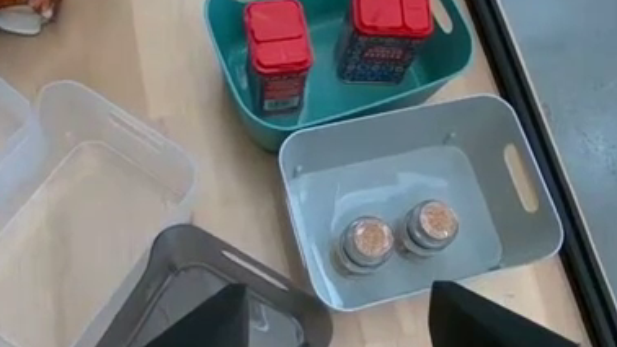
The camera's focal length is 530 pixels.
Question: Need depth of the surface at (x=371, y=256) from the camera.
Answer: Approximately 39.5 centimetres

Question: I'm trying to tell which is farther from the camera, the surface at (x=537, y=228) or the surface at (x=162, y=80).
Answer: The surface at (x=162, y=80)

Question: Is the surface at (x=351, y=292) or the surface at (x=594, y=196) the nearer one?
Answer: The surface at (x=351, y=292)

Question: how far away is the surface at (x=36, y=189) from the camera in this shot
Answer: Approximately 43.9 centimetres

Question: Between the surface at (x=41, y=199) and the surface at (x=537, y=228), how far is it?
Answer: Approximately 40.8 centimetres

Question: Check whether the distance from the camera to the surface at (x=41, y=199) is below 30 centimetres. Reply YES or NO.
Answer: NO

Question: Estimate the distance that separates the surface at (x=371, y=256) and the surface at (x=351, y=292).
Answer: Approximately 6.0 centimetres

